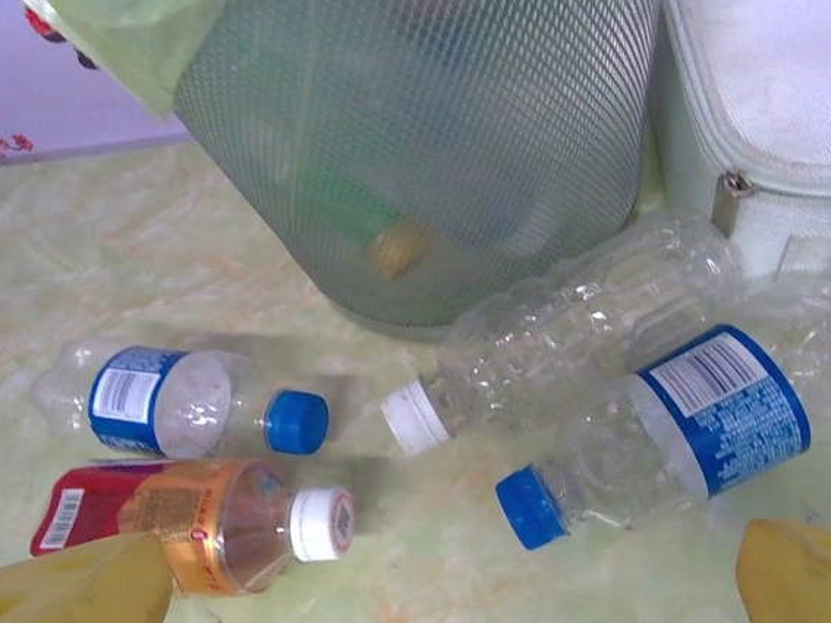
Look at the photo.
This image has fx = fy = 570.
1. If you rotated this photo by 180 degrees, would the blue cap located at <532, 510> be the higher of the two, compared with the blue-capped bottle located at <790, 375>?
Yes
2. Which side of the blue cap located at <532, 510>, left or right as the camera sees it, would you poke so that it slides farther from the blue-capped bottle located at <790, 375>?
Right
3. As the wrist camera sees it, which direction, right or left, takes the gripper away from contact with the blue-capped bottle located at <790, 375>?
Left
